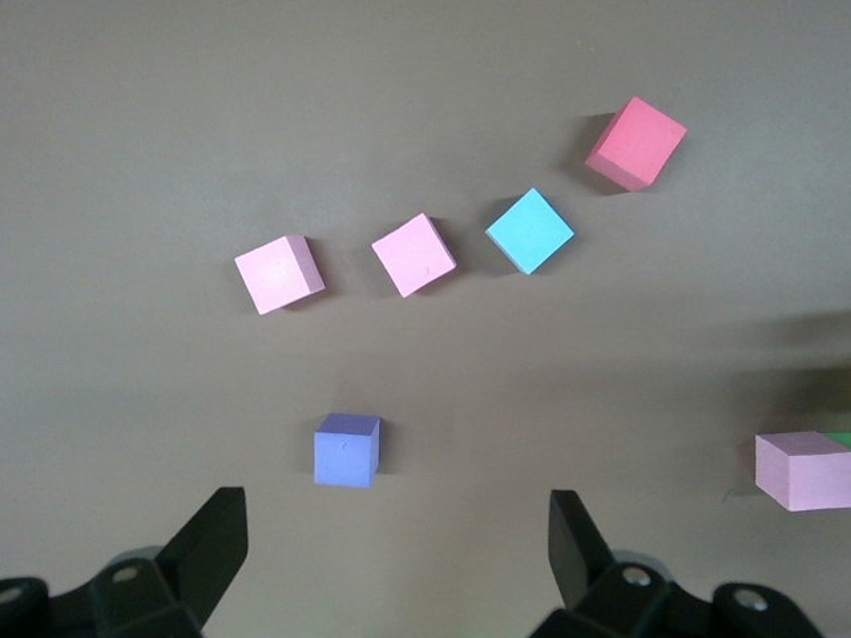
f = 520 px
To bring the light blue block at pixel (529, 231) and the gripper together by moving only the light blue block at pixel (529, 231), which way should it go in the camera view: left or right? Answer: left
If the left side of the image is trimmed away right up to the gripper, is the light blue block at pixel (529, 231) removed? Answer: no
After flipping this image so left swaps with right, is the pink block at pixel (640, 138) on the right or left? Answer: left
